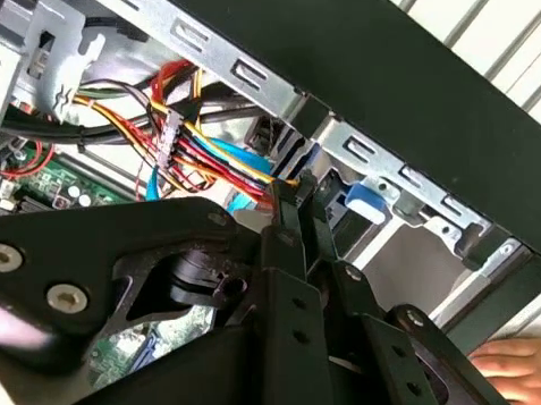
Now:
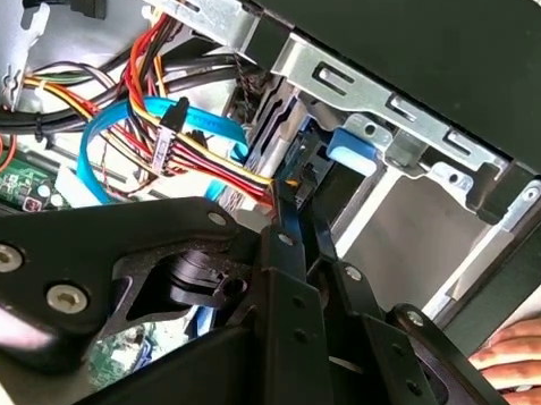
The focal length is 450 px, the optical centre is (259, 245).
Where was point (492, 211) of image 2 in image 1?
[474, 260]
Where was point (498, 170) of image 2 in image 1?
[482, 229]
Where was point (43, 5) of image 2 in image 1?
[100, 35]
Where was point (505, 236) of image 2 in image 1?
[483, 280]
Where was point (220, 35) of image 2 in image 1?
[273, 110]
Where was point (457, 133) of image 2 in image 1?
[452, 198]
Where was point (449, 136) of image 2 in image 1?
[446, 200]
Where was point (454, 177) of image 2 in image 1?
[446, 229]
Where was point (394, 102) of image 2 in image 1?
[404, 171]
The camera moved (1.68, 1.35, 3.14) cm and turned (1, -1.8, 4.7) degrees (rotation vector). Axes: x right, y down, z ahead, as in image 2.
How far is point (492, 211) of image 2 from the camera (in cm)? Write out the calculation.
In image 1: (474, 260)
Lens distortion: small
With the camera's turn undone = (474, 260) rotated by (-1, 1.8, -4.7) degrees = (493, 250)
Disparity in y = 250 − 211 = 39 px
Pixels from centre = 250 − 245 = 5 px
Depth = (focal length × move down − pixels from centre × move ahead) / disparity = (450 × 1.35 − 5 × 3.14) / 39 = (607.5 − 15.7) / 39 = 591.8 / 39 = 15.2 cm
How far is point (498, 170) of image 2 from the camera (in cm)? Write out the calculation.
In image 1: (482, 229)
Lens distortion: small
With the camera's turn undone = (482, 229) rotated by (-1, 1.8, -4.7) degrees = (498, 218)
Disparity in y = 218 − 170 = 48 px
Pixels from centre = 218 − 245 = -27 px
Depth = (focal length × move down − pixels from centre × move ahead) / disparity = (450 × 1.35 − (-27) × 3.14) / 48 = (607.5 − (-84.78)) / 48 = 692.28 / 48 = 14.4 cm
